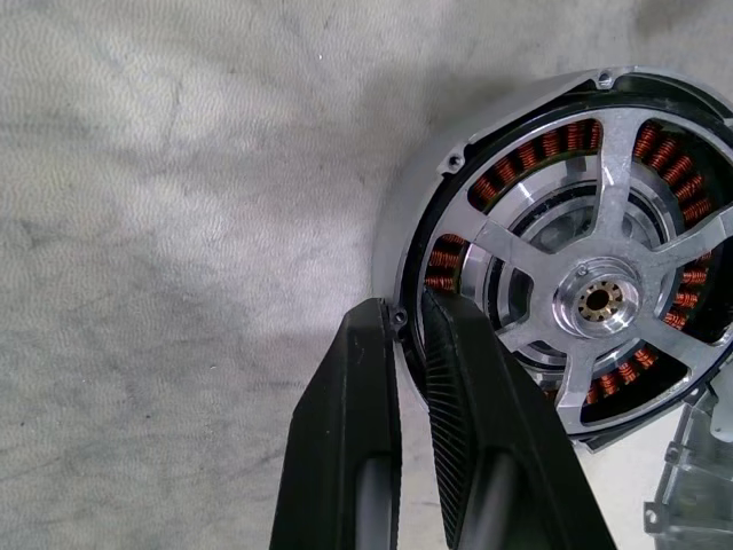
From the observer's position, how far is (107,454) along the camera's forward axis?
12.4cm

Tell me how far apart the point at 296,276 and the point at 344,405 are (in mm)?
70

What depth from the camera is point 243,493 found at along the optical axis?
0.14 metres

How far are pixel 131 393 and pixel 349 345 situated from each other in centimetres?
7.9

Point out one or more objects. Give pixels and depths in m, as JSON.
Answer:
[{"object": "motor housing", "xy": [417, 218], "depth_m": 0.097}, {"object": "spoked rotor", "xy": [540, 246], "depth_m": 0.104}]

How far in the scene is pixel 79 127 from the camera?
0.330 ft

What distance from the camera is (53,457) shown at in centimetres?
11.9

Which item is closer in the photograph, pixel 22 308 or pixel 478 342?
pixel 478 342

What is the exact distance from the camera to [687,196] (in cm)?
10.5

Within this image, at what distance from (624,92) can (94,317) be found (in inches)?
5.23

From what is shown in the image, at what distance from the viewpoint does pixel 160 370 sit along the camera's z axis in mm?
123

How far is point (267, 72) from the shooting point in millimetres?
111

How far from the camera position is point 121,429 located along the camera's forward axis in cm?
12.4

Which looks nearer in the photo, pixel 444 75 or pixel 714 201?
pixel 714 201

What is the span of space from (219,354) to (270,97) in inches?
2.77

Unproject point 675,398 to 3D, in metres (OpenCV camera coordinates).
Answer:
(0.081, 0.031, 0.115)

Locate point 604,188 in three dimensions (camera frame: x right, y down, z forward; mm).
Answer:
(52, -19, 95)

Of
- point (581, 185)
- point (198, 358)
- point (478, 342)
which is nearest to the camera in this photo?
point (478, 342)
